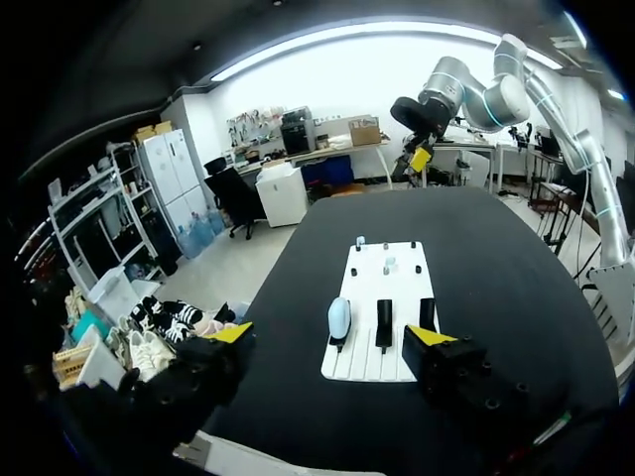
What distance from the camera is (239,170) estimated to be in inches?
110.69

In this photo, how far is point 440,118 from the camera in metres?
0.300

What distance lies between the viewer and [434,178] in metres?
2.477

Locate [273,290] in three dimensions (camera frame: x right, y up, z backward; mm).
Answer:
(-121, -83, -415)

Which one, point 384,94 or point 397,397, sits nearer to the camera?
point 397,397

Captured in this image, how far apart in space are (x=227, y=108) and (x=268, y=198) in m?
2.258

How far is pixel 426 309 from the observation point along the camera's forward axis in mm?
252

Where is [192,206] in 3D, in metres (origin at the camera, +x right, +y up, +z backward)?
(-2.195, 0.681, -2.730)

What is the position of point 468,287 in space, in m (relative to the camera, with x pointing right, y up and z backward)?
(0.239, -0.065, -0.306)

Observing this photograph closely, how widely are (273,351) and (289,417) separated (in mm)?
115

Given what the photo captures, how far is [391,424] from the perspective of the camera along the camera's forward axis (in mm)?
168

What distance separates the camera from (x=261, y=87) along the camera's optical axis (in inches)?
97.88

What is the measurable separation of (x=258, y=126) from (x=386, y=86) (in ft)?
6.868

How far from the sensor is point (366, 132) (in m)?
2.154

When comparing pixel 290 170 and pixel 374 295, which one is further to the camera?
pixel 290 170

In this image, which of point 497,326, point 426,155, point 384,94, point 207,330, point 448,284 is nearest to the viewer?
point 497,326

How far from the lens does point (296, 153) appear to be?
2587mm

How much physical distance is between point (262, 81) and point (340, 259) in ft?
11.673

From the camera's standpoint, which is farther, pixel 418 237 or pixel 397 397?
pixel 418 237

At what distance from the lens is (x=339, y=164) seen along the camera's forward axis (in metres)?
2.762

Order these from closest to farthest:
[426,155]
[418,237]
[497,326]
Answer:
[497,326] < [426,155] < [418,237]

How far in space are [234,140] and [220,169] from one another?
1641mm

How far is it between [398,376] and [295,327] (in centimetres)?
18.3
